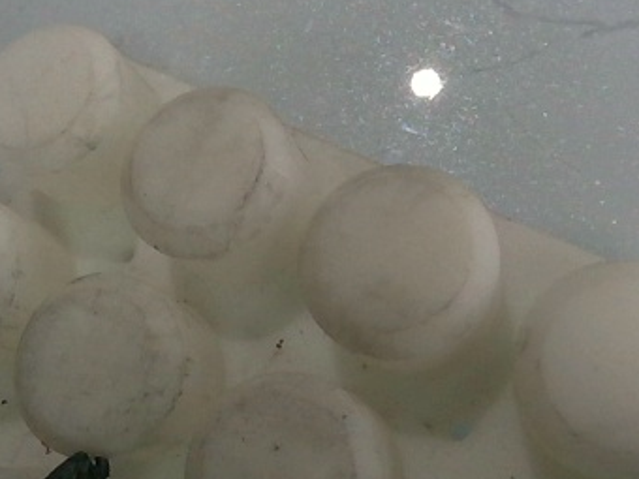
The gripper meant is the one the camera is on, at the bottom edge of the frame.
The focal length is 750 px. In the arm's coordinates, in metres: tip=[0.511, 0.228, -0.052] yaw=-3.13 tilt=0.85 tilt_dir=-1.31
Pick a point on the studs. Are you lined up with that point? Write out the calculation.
Studs: pixel (401, 263)
Spot straight below the gripper: (371, 460)
Offset right in the image ≈ 0.006 m
Offset up in the image ≈ 0.025 m
Image right, in the arm's axes = (cos(yaw), sin(yaw)) = (cos(-3.13), sin(-3.13)) = (-1.000, -0.012)
Image up, in the arm's axes = (-sin(yaw), cos(yaw)) = (0.012, -1.000)
Move = offset right * image right + offset up * image up = 0.006 * (-1.000, -0.012) + 0.025 * (0.012, -1.000) = (-0.006, -0.025) m
New position = tip + move = (0.511, 0.228) + (-0.006, -0.025) = (0.505, 0.203) m
Length of the move = sqrt((-0.006)^2 + (-0.025)^2) = 0.026 m
Lined up (within 0.02 m)? 0.026 >= 0.02, so no
